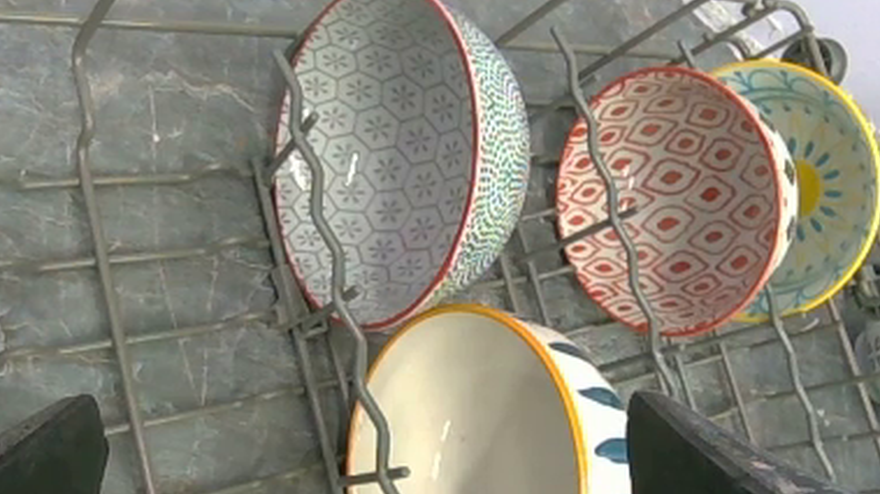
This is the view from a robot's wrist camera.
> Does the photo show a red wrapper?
No
